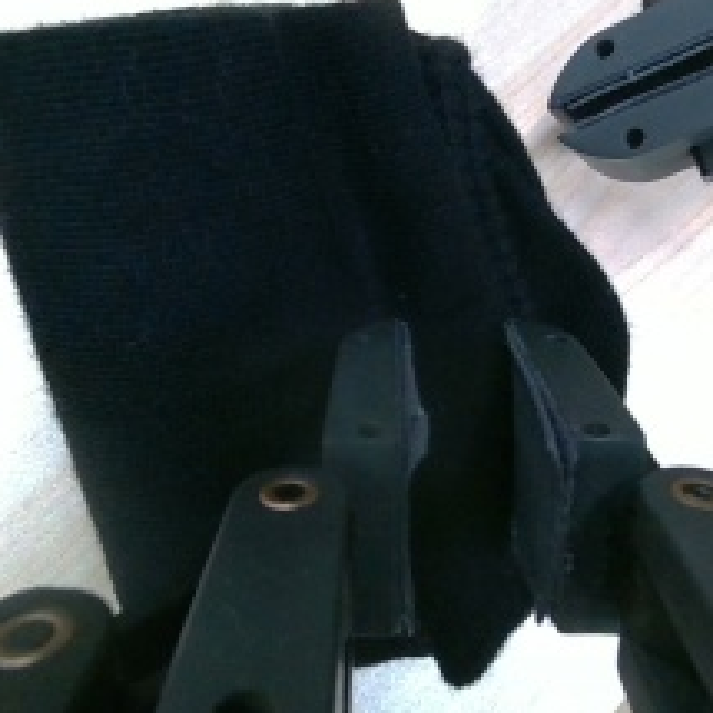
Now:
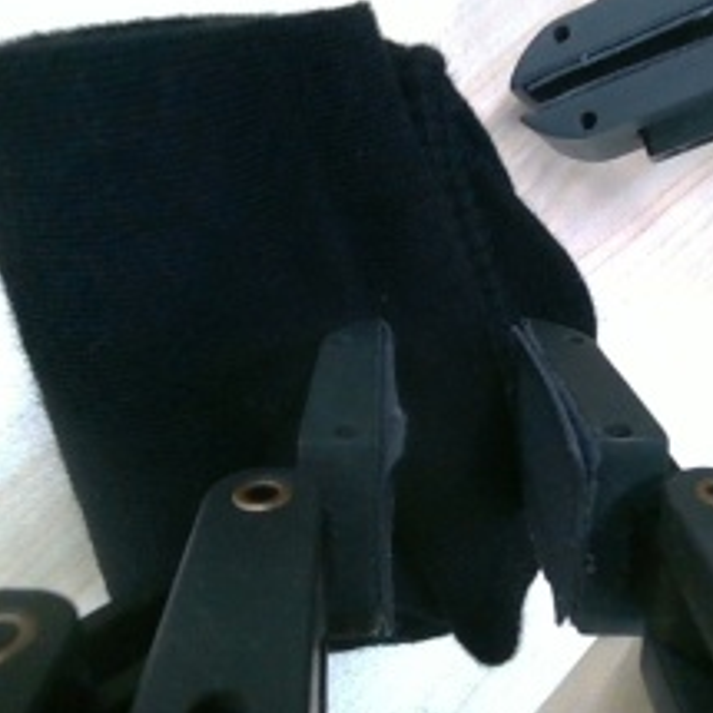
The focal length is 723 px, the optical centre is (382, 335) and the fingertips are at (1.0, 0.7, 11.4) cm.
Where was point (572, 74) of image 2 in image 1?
[617, 91]
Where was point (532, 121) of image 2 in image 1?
[571, 140]
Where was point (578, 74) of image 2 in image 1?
[624, 90]
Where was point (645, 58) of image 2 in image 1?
[698, 68]
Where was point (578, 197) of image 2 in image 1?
[619, 214]
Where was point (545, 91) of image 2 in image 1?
[586, 109]
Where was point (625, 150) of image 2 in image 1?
[674, 170]
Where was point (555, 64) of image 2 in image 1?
[599, 81]
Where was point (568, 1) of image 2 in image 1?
[610, 1]
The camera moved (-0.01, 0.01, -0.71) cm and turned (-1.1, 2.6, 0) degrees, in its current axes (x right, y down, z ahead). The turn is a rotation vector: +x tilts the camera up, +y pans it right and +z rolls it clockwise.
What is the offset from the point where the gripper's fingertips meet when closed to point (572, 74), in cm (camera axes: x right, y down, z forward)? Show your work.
In image 1: (617, 91)
Lens distortion: too large to triangulate
Estimated depth ≈ 12.3 cm
Right of the camera = (x - centre x) × depth / focal length = (572 - 382) × 12.3 / 723 = 3.2 cm
Down from the camera = (y - centre y) × depth / focal length = (74 - 335) × 12.3 / 723 = -4.4 cm
From the fingertips = (right, down, depth) - fingertips = (3.2, -4.4, 12.3) - (1.0, 0.7, 11.4) = (2.2, -5.1, 0.9) cm
Between the fingers? no
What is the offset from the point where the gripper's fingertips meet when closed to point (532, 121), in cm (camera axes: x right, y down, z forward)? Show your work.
In image 1: (571, 140)
Lens distortion: small
With the camera's turn undone = (571, 140) rotated by (1.1, -2.6, 0) degrees = (537, 127)
Shift in y = 127 - 121 = 6 px, too small to triangulate
Estimated depth ≈ 12.6 cm
Right of the camera = (x - centre x) × depth / focal length = (532 - 382) × 12.6 / 723 = 2.6 cm
Down from the camera = (y - centre y) × depth / focal length = (121 - 335) × 12.6 / 723 = -3.7 cm
From the fingertips = (right, down, depth) - fingertips = (2.6, -3.7, 12.6) - (1.0, 0.7, 11.4) = (1.6, -4.4, 1.2) cm
Between the fingers? no
